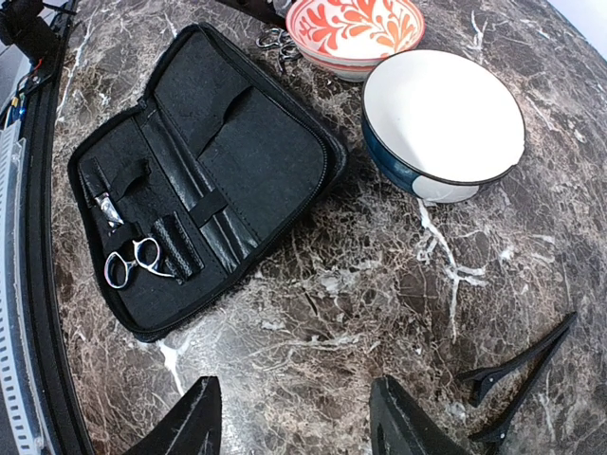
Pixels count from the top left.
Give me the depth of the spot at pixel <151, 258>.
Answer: Its depth is about 0.238 metres.
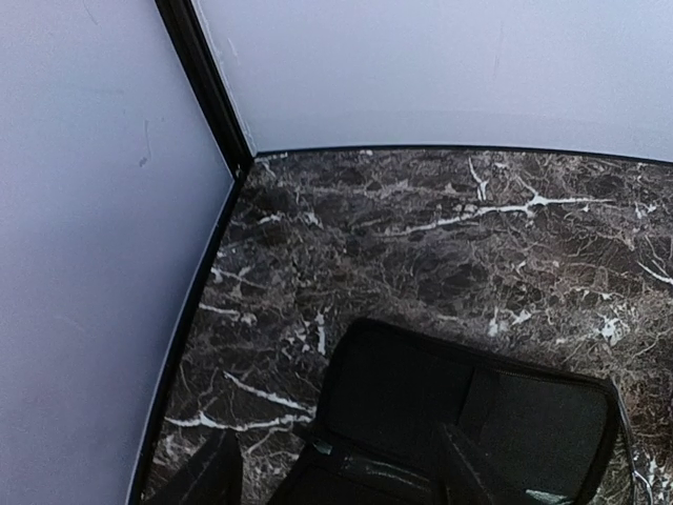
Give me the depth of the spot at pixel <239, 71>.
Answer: Its depth is about 0.412 metres.
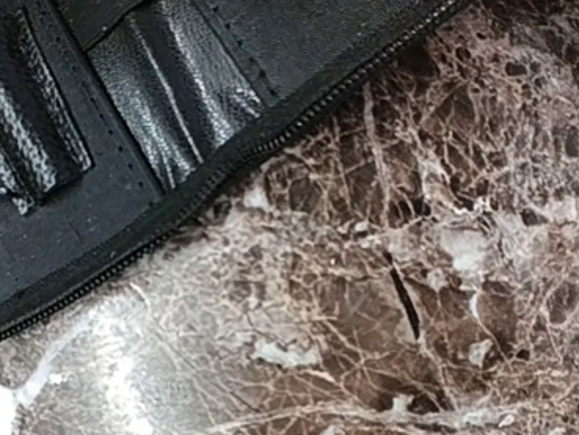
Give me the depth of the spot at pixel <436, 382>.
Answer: Its depth is about 0.121 metres.
